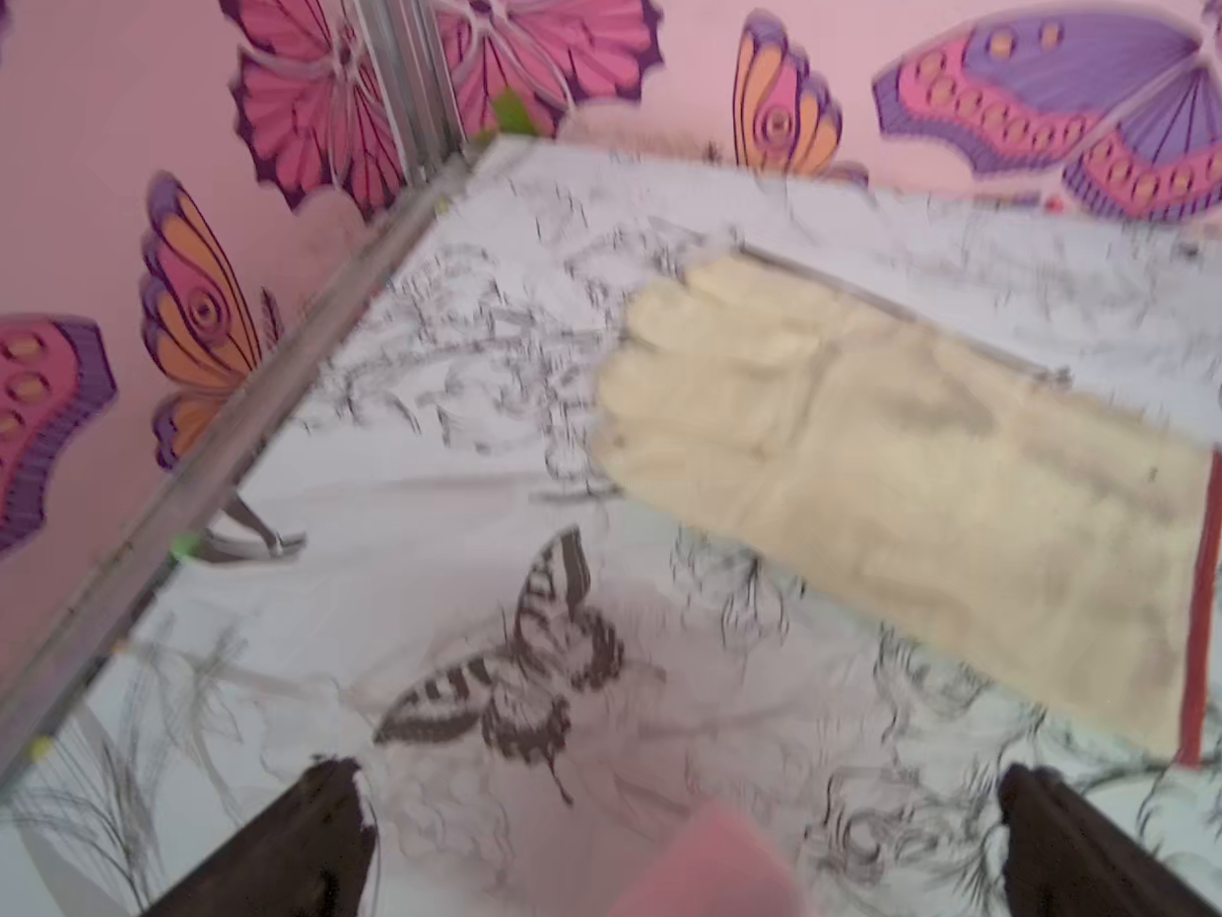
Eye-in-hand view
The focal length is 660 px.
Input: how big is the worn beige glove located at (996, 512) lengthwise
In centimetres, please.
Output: 23.5 centimetres
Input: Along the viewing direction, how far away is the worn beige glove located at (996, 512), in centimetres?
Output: 24.5 centimetres
